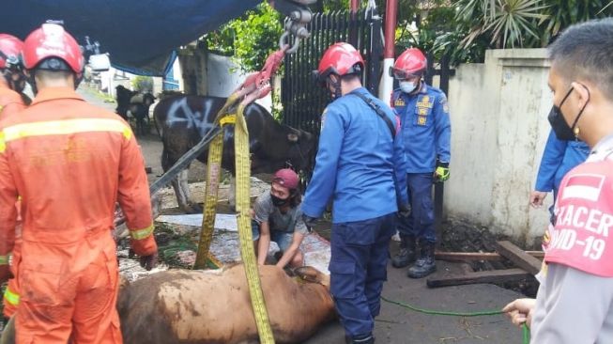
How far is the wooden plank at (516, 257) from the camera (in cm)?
439.1
